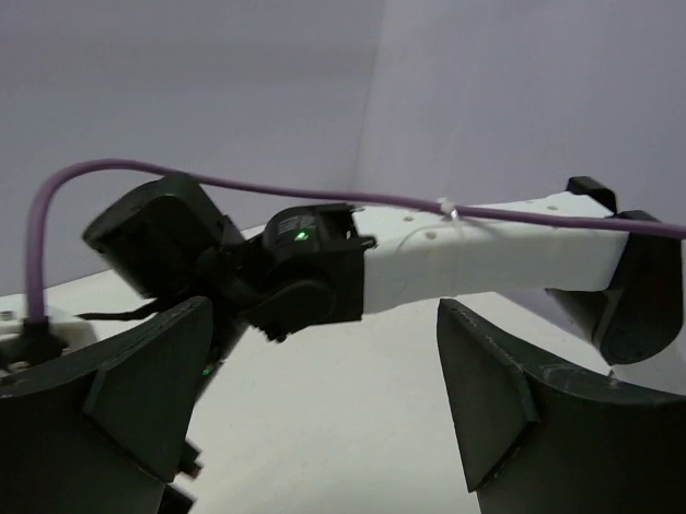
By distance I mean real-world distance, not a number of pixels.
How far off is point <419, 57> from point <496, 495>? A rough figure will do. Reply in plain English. It's about 95 cm.
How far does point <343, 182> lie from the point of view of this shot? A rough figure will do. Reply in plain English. Point <343, 182> sits about 110 cm away.
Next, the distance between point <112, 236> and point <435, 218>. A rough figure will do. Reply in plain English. Somewhere around 20 cm.
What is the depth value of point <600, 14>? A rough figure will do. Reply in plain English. Roughly 68 cm from the viewpoint.
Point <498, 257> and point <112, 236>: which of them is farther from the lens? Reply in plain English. Point <498, 257> is deeper.
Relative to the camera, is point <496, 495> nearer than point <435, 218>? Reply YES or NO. YES
